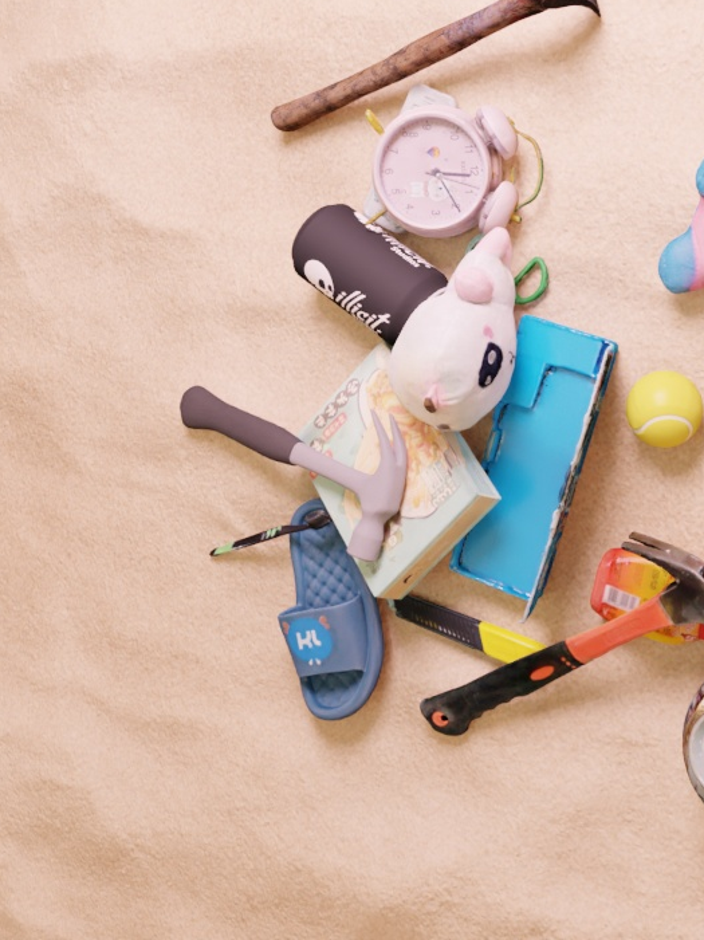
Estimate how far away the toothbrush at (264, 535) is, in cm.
119.2
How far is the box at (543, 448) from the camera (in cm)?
106.2
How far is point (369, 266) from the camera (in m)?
1.082
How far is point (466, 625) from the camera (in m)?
1.136
